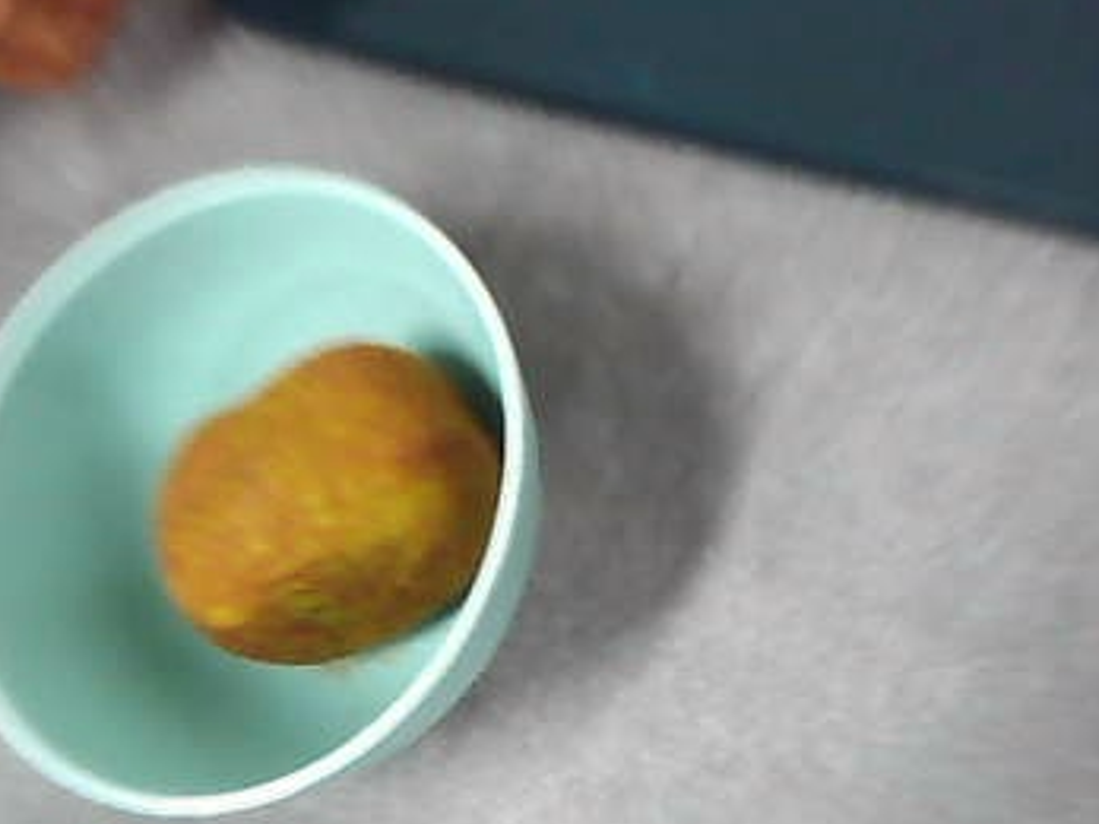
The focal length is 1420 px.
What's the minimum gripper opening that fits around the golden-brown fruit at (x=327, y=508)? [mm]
67 millimeters.
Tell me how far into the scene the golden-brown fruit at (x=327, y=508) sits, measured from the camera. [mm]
259 millimeters.
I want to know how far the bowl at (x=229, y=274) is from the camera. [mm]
287 millimeters.
